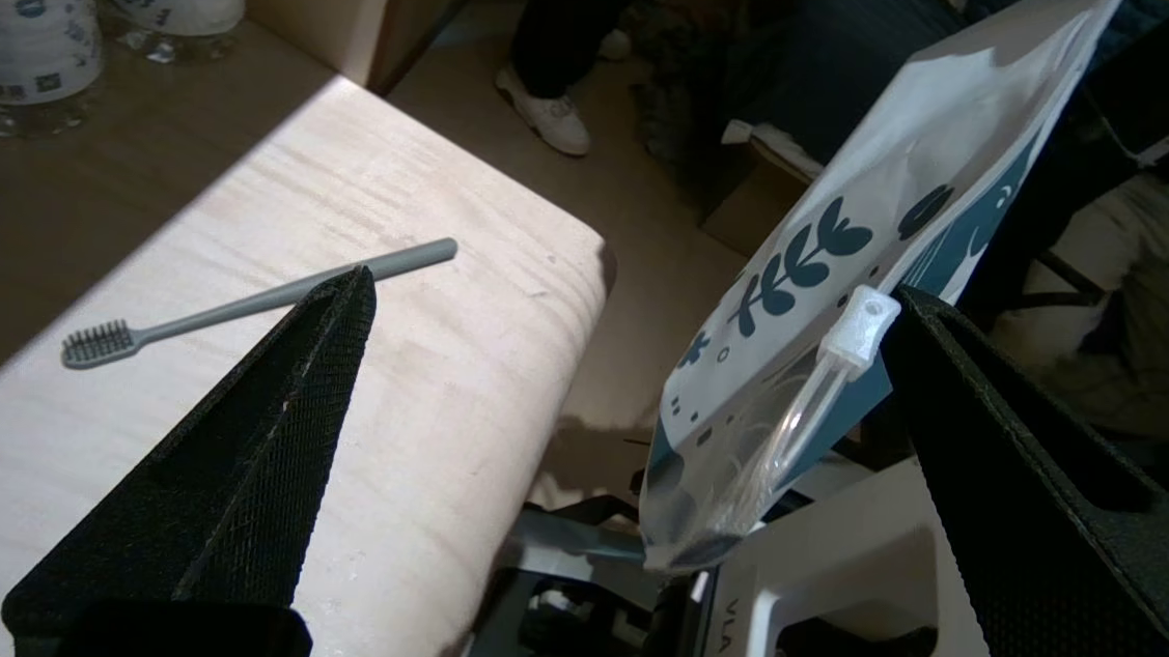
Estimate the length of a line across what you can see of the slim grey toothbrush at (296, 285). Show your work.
Real size ≈ 17.8 cm
Edges: (61, 356), (452, 239)
Size in the image = √((452 - 61)² + (356 - 239)²) = 408 px
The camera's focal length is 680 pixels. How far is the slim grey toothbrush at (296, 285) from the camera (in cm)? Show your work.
Depth = focal length × real size / size in the image = 680 × 17.8 / 408 = 29.7 cm
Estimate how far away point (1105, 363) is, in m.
1.40
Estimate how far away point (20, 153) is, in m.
0.30
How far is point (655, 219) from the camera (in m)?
1.64
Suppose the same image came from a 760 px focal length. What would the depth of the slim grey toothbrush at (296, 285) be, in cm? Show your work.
Depth = focal length × real size / size in the image = 760 × 17.8 / 408 = 33.2 cm
